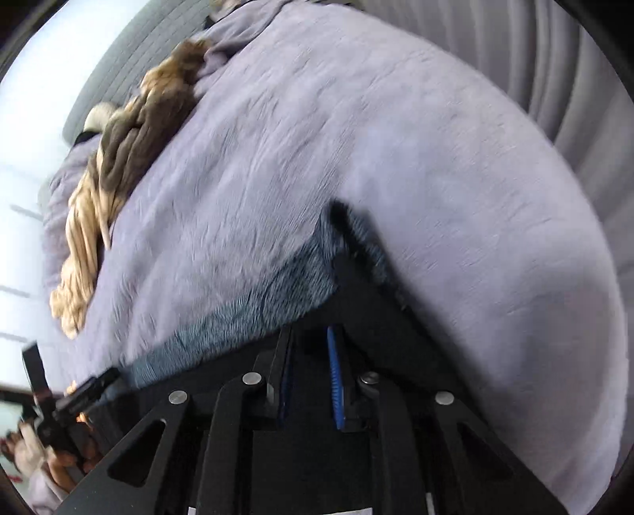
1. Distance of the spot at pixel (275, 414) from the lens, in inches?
I'd estimate 2.5 in.
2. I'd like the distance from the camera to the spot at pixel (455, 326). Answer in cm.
The camera is 9.3 cm from the spot at pixel (455, 326).
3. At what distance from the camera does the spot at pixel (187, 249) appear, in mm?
187 mm or so.
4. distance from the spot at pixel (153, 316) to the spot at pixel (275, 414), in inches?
That's roughly 7.6 in.
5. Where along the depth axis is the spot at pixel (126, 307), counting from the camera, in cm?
22.7 cm from the camera.
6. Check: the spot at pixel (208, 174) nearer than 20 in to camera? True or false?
True.
